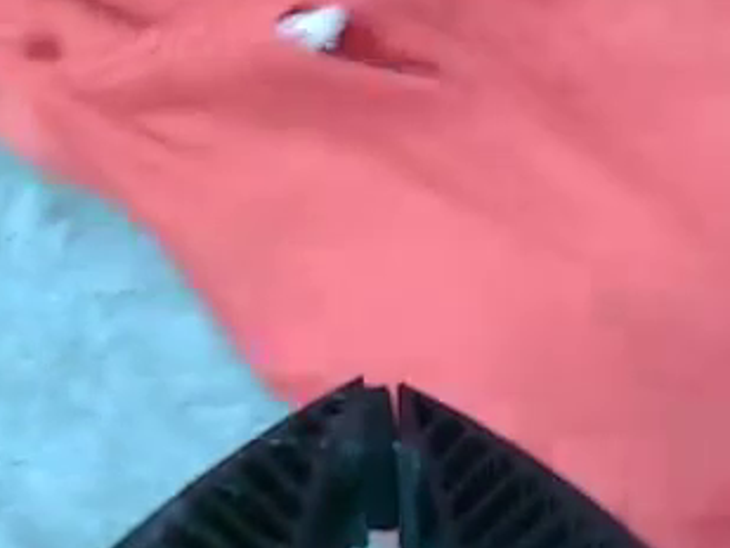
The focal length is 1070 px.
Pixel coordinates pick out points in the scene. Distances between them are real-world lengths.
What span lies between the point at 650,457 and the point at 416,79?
3.38 inches

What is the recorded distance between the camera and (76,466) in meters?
0.213

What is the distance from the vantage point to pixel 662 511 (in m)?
0.209

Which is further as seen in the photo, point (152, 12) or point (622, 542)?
point (152, 12)

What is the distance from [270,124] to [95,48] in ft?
0.099

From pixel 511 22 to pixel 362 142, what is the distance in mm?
33

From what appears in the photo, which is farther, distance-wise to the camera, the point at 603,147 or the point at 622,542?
the point at 603,147

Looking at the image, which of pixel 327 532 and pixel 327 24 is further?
pixel 327 24

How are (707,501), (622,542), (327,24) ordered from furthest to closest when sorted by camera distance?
(707,501) > (327,24) > (622,542)

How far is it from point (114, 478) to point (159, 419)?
0.017 metres

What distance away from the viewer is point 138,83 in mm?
180

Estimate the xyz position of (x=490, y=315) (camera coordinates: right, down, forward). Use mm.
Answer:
(23, 7, 192)

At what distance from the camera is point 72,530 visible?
8.63 inches

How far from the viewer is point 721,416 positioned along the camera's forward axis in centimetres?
20.0

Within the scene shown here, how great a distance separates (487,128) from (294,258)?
41 mm

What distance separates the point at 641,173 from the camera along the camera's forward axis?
0.602 feet

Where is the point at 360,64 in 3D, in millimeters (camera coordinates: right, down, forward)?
(-1, -35, 178)

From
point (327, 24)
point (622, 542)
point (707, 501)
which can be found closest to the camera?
point (622, 542)

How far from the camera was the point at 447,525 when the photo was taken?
10.8 centimetres

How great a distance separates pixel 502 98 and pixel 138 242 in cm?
6.9

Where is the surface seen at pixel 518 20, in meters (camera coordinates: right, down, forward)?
(0.025, -0.042, 0.176)

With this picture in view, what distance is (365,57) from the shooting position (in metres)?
0.178

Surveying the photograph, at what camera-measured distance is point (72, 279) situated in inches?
7.76
